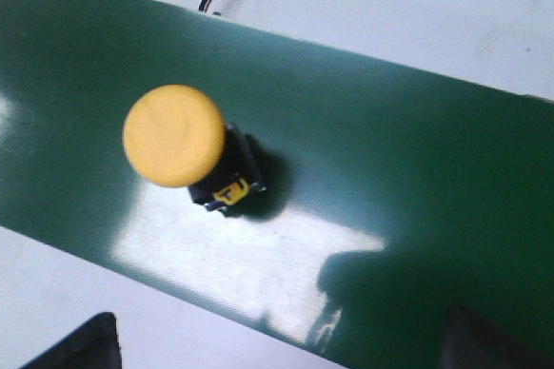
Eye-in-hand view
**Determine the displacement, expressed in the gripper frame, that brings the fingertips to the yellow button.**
1.5 inches left; 1.7 inches up; 2.4 inches forward

